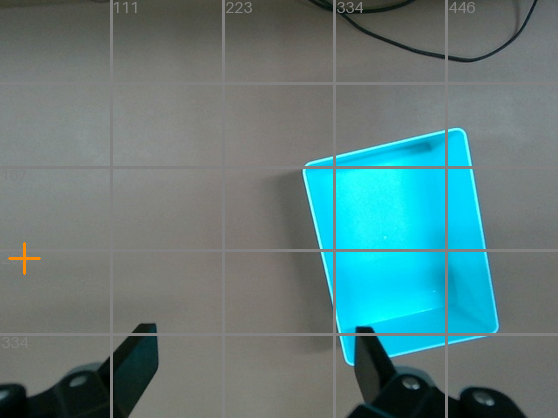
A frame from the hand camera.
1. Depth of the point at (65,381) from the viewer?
0.10 metres
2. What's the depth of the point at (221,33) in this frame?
0.56 metres
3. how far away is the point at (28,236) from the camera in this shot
0.60 metres
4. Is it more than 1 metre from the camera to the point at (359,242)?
No
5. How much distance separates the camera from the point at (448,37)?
0.56 metres
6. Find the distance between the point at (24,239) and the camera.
0.60 metres
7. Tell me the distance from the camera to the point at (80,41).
0.56 metres
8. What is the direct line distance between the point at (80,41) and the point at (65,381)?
0.63 metres
